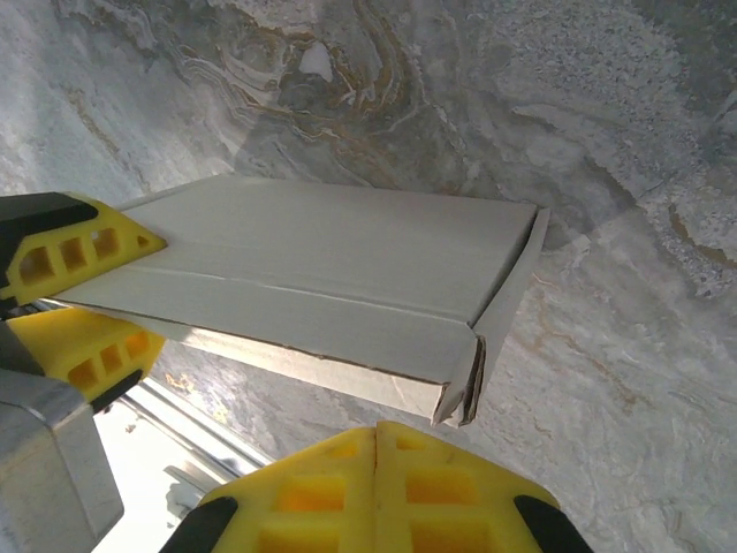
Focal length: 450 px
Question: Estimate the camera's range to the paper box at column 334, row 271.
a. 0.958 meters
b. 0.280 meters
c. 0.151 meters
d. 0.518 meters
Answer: c.

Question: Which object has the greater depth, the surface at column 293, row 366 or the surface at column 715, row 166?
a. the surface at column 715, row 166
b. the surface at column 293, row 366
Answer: a.

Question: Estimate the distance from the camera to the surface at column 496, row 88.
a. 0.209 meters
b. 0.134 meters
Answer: a.

